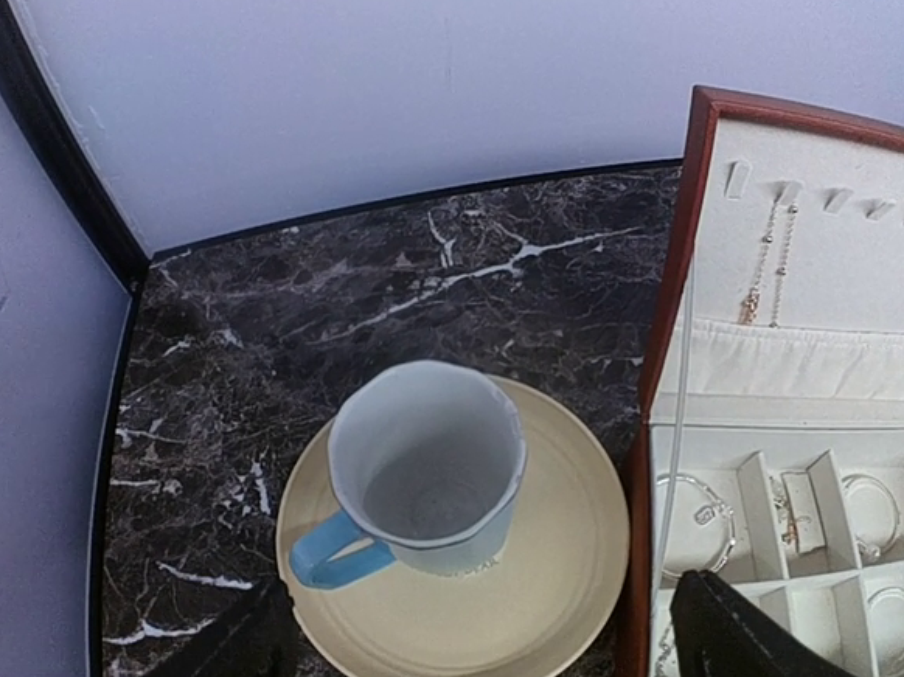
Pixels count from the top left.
Quick one: fingertip distance to the cream plate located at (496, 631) in cm? 20.2 cm
Forward gap along the approach axis between gripper tips and the mug in cm? 15.6 cm
Lateral offset direction of the mug relative to the TCP: left or right? left
